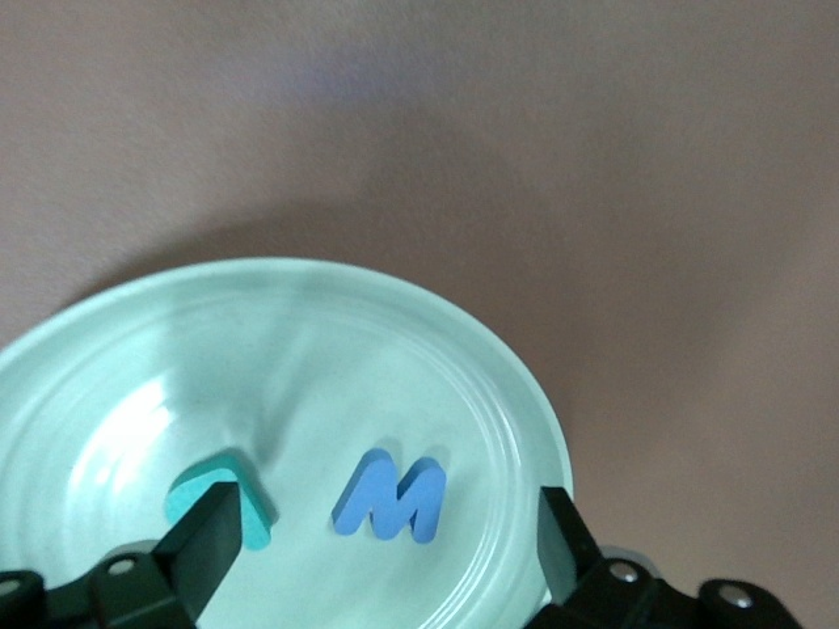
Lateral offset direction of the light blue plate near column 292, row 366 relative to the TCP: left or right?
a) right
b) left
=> b)
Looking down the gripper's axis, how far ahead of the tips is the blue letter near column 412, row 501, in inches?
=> 0.6in
